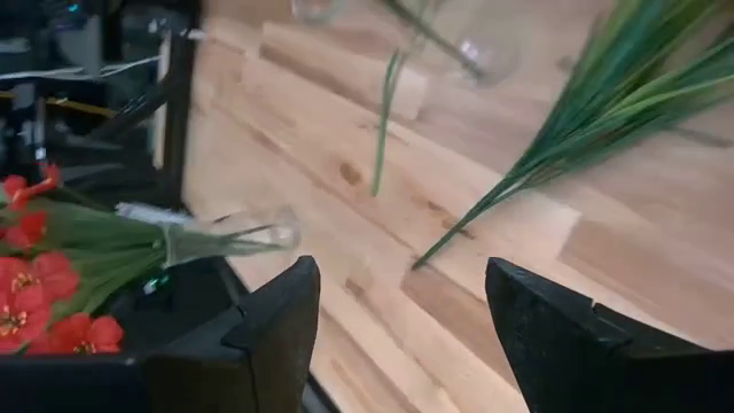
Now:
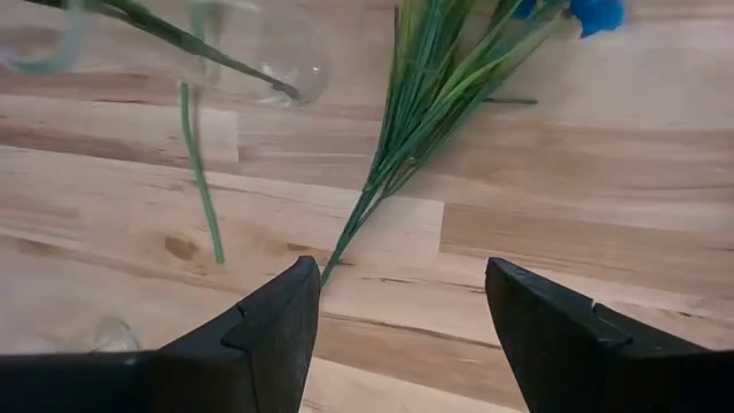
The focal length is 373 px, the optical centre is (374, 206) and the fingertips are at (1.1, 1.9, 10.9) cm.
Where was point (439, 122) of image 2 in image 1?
[605, 135]
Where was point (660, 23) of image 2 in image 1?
out of view
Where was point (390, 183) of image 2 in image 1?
[533, 178]
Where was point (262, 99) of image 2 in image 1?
[450, 73]
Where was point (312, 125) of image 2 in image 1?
[483, 105]
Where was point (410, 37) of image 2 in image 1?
[602, 47]
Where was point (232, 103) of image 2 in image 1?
[427, 71]
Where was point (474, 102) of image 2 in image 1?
[650, 126]
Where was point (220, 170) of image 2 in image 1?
[399, 122]
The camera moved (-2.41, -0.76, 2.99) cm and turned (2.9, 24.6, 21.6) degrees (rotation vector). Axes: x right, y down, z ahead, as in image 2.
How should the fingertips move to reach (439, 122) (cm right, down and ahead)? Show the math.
In image 1: (605, 135)
Lens distortion: small
With the camera's turn undone = (605, 135) rotated by (-2.9, -24.6, -21.6) degrees = (391, 121)
Disparity in x = 391 - 439 = -48 px
Pixels from centre = 391 - 374 = 17 px
Depth = (focal length * move right - pixels from centre * move ahead) / disparity = (373 * (-2.41) - 17 * 2.99) / (-48) = (-898.93 - 50.83) / (-48) = -949.76 / (-48) = 19.8 cm
Right of the camera = (x - centre x) * depth / focal length = (439 - 374) * 19.8 / 373 = 3.5 cm
Down from the camera = (y - centre y) * depth / focal length = (122 - 206) * 19.8 / 373 = -4.5 cm
Offset = (right, down, depth) - fingertips = (3.5, -4.5, 19.8) - (1.1, 1.9, 10.9) = (2.4, -6.4, 8.9) cm
Would closing now pinch that exact spot? no
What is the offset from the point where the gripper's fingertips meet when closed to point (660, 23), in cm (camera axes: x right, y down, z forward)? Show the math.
In image 1: out of view, so can't triangulate
Depth ~ 16.8 cm
Right of the camera = (x - centre x) * depth / focal length = (660 - 374) * 16.8 / 373 = 12.9 cm
Down from the camera = (y - centre y) * depth / focal length = (23 - 206) * 16.8 / 373 = -8.2 cm
Offset = (right, down, depth) - fingertips = (12.9, -8.2, 16.8) - (1.1, 1.9, 10.9) = (11.8, -10.1, 5.9) cm
Would closing now pinch that exact spot? no
